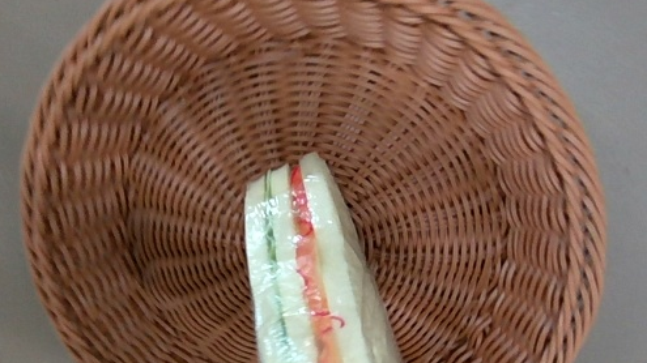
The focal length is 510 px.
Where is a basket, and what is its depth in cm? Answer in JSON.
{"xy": [150, 127], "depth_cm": 28.1}
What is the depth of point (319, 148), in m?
0.272
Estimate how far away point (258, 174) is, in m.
0.281
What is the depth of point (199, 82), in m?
0.268
